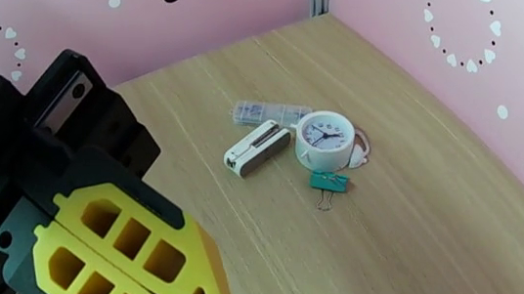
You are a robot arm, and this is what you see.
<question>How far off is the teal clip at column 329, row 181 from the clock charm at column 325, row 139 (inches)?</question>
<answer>2.6 inches.</answer>
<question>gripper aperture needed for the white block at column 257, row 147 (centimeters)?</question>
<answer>4.6 centimeters.</answer>
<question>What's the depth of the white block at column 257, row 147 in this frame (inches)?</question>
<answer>23.3 inches.</answer>
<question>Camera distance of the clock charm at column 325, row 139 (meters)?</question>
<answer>0.580 meters.</answer>
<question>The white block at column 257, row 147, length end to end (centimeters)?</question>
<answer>10.4 centimeters.</answer>
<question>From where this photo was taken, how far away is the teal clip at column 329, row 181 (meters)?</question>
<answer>0.550 meters.</answer>
